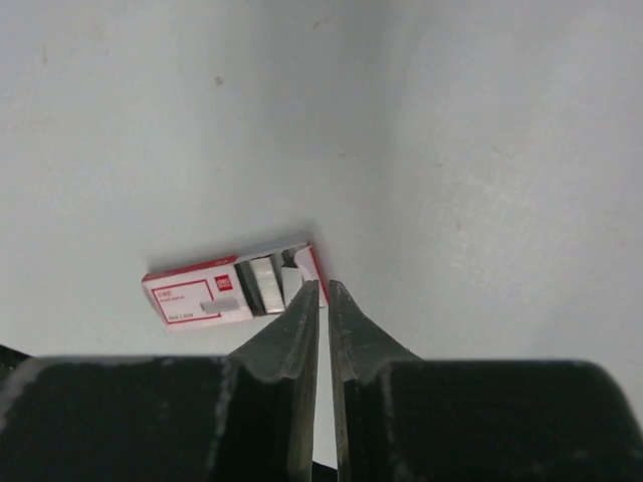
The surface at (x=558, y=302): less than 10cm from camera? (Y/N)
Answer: N
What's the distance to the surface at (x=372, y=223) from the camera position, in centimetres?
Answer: Roughly 21.4cm.
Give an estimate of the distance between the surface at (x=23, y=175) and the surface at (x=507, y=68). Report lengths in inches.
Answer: About 11.6in.
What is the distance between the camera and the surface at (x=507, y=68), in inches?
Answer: Its depth is about 6.8in.
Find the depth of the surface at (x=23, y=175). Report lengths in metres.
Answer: Close to 0.257m.
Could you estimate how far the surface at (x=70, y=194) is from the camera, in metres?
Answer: The depth is 0.253m.
